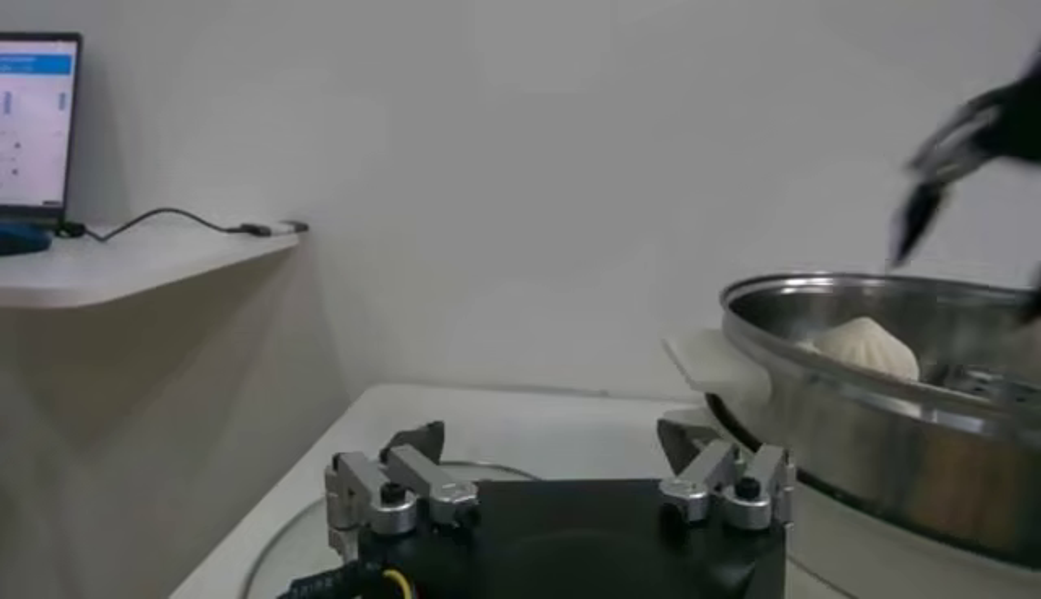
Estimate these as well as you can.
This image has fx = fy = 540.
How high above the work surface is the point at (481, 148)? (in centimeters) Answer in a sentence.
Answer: It's 31.7 centimetres up.
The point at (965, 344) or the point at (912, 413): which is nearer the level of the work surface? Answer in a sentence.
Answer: It's the point at (965, 344).
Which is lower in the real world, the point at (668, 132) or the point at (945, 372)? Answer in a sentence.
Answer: It's the point at (945, 372).
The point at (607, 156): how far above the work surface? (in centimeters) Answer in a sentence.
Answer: It's 31.1 centimetres up.
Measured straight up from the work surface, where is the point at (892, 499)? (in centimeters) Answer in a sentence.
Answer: Its height is 17.0 centimetres.
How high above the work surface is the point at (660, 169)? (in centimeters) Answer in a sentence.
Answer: Its height is 29.8 centimetres.
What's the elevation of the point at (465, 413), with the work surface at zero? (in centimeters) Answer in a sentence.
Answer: Its height is 0.0 centimetres.
